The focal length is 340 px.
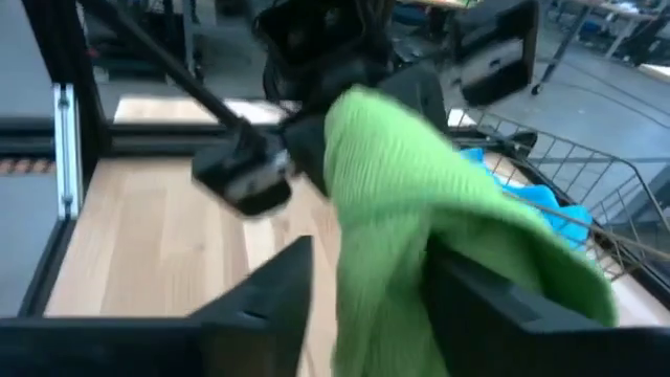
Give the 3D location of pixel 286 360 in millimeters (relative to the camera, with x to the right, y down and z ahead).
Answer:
(-10, 36, 71)

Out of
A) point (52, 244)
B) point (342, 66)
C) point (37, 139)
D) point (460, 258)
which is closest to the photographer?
point (460, 258)

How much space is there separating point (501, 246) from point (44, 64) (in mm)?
492

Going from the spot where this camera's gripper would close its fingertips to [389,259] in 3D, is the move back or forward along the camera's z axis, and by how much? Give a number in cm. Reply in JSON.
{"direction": "back", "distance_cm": 2.4}

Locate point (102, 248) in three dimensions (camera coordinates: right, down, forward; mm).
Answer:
(-253, 64, 364)

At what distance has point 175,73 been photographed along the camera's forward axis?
16.42 inches

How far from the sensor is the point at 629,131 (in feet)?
10.35

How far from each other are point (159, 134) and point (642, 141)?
3.97 meters

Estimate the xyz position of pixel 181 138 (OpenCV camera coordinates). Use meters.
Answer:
(-0.234, -0.078, 0.512)

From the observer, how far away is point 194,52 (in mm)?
2384

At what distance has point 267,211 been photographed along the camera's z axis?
0.703 ft

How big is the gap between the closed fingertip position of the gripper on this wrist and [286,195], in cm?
11.1

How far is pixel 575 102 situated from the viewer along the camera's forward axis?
137.96 inches

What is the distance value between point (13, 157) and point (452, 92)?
1.776 feet

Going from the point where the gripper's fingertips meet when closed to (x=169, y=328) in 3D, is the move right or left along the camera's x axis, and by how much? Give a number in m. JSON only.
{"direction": "left", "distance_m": 0.028}

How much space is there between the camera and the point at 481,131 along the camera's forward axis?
2.336 ft

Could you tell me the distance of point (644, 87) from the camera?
400.1 centimetres

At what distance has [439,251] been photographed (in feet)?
0.30

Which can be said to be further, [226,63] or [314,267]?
[226,63]

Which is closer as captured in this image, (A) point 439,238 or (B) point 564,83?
(A) point 439,238

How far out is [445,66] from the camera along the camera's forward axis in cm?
17.5

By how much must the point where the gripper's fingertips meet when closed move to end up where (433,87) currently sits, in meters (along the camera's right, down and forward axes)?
(0.034, -0.065, 0.044)

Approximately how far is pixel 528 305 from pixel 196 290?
13.66 inches

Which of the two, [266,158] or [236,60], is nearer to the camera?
[266,158]

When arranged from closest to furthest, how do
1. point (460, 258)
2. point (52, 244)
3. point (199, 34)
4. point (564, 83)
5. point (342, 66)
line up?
point (460, 258)
point (342, 66)
point (52, 244)
point (199, 34)
point (564, 83)

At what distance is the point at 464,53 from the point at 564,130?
11.047 ft

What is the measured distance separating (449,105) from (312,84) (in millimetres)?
81
